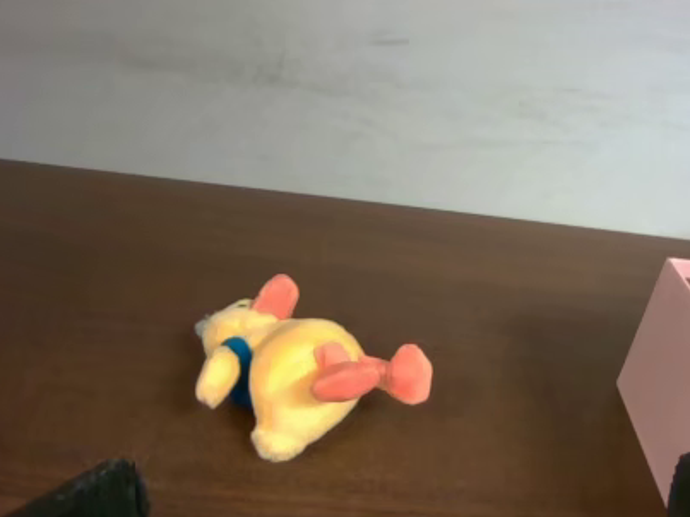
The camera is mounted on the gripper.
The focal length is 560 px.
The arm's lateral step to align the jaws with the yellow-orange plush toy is 6.1 cm left.
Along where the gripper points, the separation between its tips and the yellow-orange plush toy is 17.6 cm.
